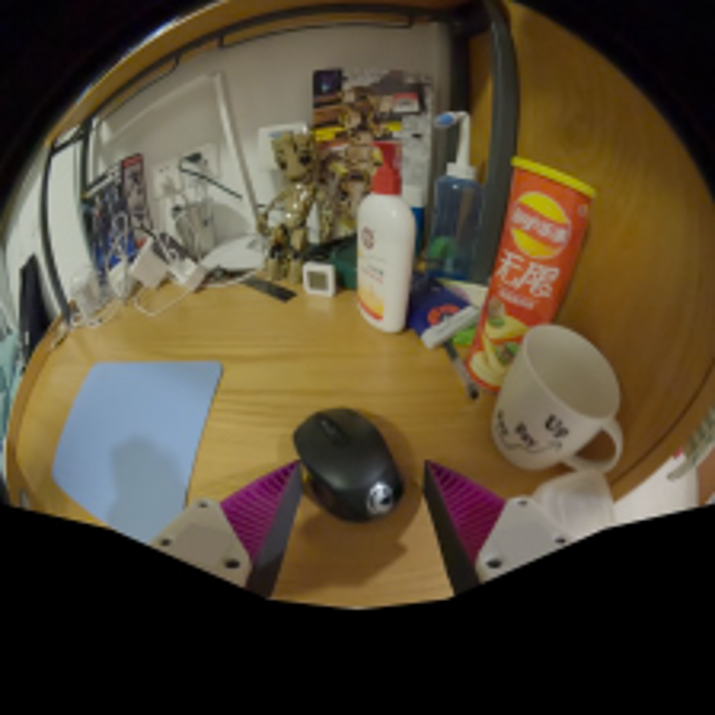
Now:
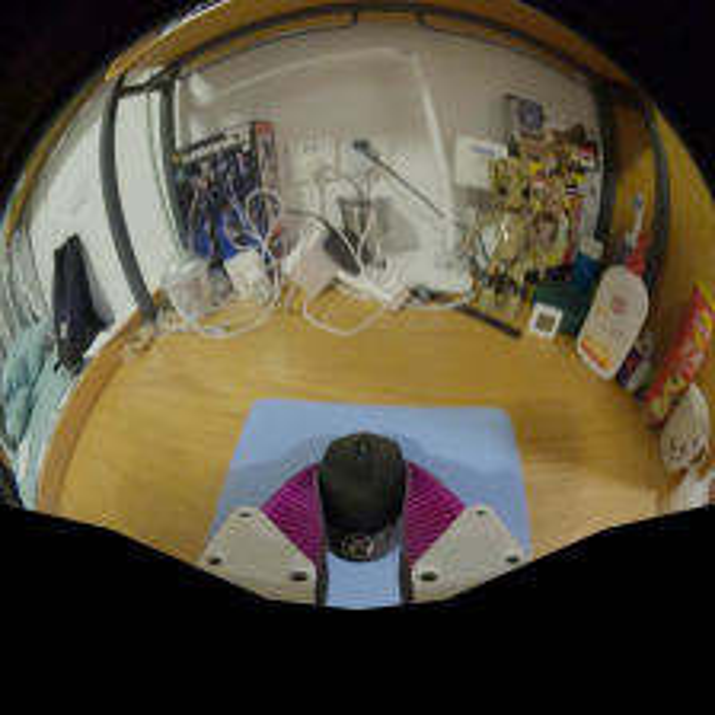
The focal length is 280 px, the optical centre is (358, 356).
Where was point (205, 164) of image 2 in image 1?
[97, 197]
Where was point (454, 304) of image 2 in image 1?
[243, 278]
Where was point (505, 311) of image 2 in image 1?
[289, 277]
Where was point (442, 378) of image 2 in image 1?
[191, 340]
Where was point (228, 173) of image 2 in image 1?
[109, 202]
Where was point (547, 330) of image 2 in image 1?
[323, 288]
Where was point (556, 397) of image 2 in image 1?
[290, 352]
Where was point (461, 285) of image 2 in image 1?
[255, 261]
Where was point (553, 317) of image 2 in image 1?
[324, 273]
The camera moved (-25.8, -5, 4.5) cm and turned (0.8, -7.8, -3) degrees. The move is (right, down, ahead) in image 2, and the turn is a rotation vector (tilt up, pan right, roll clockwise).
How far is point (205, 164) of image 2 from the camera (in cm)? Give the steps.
Same point in image 1: (97, 197)
Lens distortion: too large to triangulate
Depth ≈ 33.9 cm
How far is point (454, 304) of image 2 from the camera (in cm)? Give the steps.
Same point in image 1: (243, 278)
Lens distortion: too large to triangulate
Depth ≈ 38.3 cm
